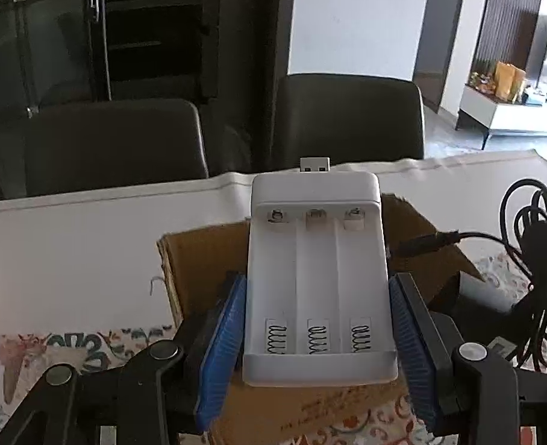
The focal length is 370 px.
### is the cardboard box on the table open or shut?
The cardboard box is open at the top.

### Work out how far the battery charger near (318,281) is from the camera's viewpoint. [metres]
Maybe 0.124 metres.

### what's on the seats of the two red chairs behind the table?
The chairs behind the table are dark, not red, and their seats are out of view.

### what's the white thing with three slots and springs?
It's a battery charger with a USB plug on its end.

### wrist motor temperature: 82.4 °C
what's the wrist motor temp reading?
82.4 °C

